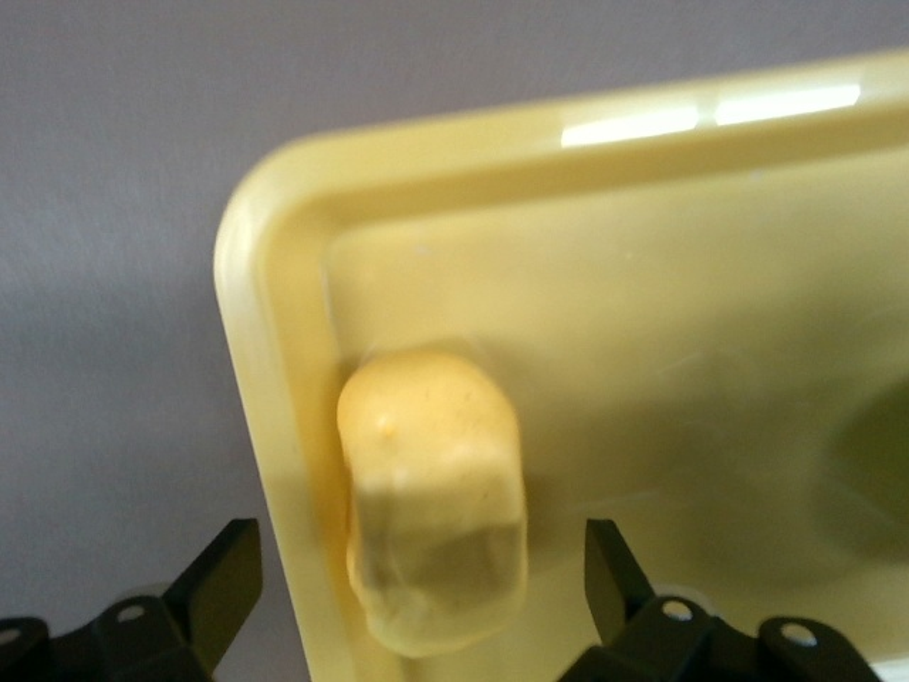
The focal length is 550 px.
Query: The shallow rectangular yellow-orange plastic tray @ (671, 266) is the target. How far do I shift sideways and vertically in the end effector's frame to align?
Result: It's 8.3 centimetres to the right and 8.7 centimetres up.
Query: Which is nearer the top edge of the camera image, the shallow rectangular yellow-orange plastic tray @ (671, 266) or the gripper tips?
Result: The shallow rectangular yellow-orange plastic tray @ (671, 266) is nearer the top of the camera image than the gripper tips.
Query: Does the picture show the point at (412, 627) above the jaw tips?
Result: No.
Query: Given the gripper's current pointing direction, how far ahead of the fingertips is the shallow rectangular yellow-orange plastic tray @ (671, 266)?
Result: That'd be 3.2 centimetres.
